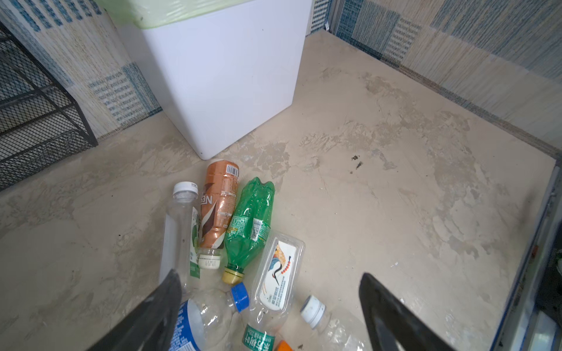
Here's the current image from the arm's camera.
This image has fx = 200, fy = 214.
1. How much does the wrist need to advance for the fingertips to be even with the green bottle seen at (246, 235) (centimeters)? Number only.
17.6
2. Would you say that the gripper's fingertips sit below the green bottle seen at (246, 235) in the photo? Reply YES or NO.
YES
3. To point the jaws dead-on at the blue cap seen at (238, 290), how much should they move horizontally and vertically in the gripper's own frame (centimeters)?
left: 4.0, down: 16.7
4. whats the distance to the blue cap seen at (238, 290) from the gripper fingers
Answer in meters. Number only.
0.203
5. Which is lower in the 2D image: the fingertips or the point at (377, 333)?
the point at (377, 333)
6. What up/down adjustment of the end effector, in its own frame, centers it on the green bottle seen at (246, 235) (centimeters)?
down: 14.1
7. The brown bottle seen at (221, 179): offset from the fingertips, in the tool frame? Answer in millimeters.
left: 77, down: 72, forward: 225
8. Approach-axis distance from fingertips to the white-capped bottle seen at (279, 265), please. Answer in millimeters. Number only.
122
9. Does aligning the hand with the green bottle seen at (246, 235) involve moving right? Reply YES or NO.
NO
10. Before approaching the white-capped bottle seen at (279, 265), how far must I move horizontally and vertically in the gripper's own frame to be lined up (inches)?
right: 0.6, down: 5.5
